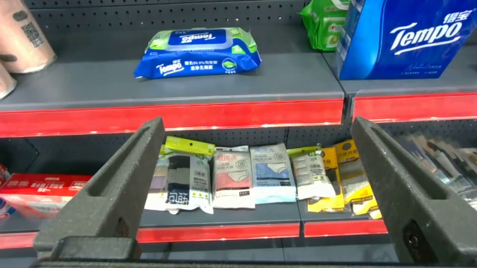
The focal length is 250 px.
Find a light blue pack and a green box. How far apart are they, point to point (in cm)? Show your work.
Light blue pack: at (194, 52), depth ≈ 38.5 cm
Green box: at (323, 14), depth ≈ 42.8 cm
Gap in the image plane ≈ 23.2 cm
Depth gap = 42.8 - 38.5 = 4.3 cm
Total distance = sqrt(gap in the image plane^2 + depth gap^2) = sqrt(23.2^2 + 4.3^2) = 23.6 cm
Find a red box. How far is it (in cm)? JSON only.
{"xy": [37, 193], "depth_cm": 61.6}
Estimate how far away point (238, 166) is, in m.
0.75
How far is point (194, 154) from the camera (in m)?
0.77
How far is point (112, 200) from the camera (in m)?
0.08
